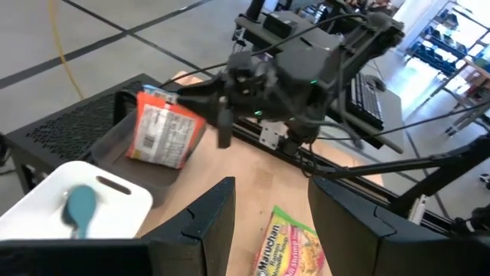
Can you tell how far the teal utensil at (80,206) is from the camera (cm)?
Approximately 36.9 centimetres

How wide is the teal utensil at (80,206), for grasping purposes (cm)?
Approximately 4.2 centimetres

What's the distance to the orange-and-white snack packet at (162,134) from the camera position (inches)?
Approximately 17.6 inches

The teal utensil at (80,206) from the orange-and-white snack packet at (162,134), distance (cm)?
Approximately 16.7 centimetres

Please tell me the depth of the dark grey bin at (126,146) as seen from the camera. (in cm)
Approximately 49.5 centimetres

